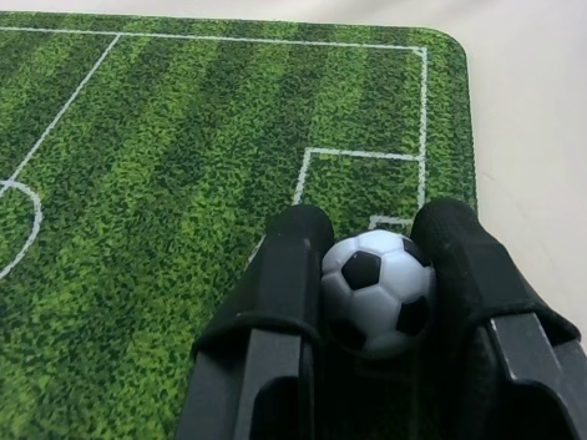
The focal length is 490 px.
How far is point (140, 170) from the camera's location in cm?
12.6

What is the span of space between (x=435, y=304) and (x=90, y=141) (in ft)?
0.34

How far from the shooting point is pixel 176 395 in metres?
0.09

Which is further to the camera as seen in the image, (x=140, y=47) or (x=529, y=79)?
(x=140, y=47)

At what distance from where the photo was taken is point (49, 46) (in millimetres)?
174

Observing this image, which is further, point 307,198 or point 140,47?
point 140,47

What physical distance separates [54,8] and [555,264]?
20.5 cm

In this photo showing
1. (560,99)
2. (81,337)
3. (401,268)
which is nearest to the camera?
(401,268)

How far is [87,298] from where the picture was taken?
103 mm

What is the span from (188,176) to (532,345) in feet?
0.29

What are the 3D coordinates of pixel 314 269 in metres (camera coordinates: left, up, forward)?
(-0.003, -0.007, 0.073)

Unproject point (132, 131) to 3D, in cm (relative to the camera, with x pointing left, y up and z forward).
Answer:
(4.3, 2.4, 13.6)

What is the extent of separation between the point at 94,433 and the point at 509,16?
0.530 feet

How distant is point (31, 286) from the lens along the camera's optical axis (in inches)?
4.22

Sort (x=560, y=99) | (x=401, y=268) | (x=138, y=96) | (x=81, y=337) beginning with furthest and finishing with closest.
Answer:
1. (x=138, y=96)
2. (x=560, y=99)
3. (x=81, y=337)
4. (x=401, y=268)

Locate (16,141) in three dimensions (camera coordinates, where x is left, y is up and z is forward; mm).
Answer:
(76, 22, 140)

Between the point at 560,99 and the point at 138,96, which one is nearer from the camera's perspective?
the point at 560,99

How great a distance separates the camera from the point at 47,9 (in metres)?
0.20

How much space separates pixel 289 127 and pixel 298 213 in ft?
0.15

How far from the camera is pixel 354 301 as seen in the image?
7.7 centimetres

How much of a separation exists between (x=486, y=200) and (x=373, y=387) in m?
0.05

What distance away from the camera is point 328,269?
0.265 feet

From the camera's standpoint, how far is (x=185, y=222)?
112 mm
